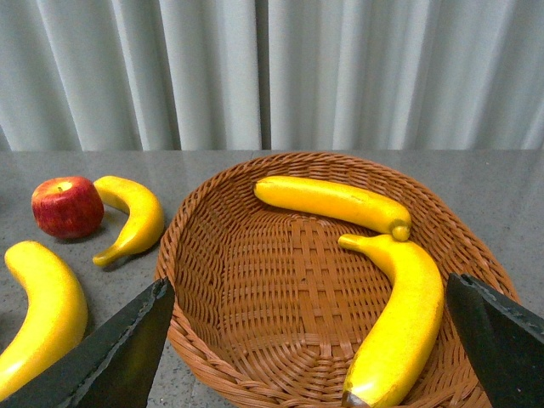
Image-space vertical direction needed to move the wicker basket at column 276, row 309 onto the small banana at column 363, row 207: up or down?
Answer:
up
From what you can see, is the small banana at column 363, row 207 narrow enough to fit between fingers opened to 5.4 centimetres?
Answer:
Yes.
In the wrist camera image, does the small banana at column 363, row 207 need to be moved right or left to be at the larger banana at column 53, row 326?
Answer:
left
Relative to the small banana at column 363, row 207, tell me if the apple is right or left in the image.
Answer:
left
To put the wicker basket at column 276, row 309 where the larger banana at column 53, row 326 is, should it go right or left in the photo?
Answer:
left
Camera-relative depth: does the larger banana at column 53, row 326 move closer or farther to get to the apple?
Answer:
farther
